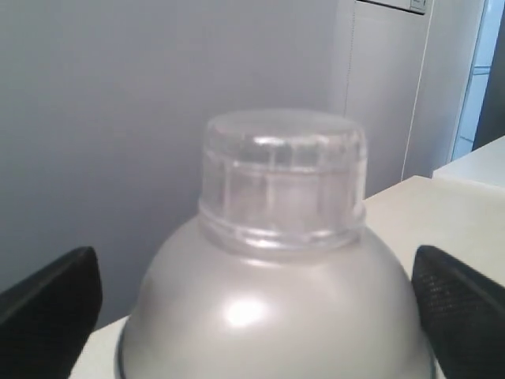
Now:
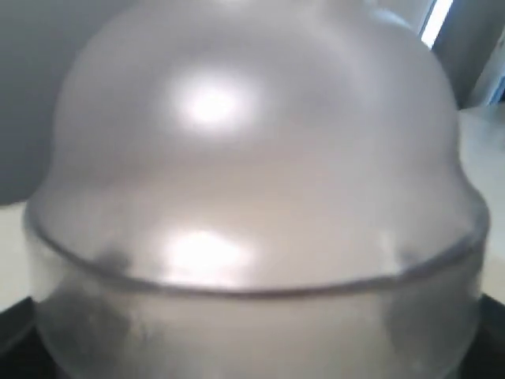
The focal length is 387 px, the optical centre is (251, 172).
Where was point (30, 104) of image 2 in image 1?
[138, 153]
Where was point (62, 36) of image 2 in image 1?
[165, 74]
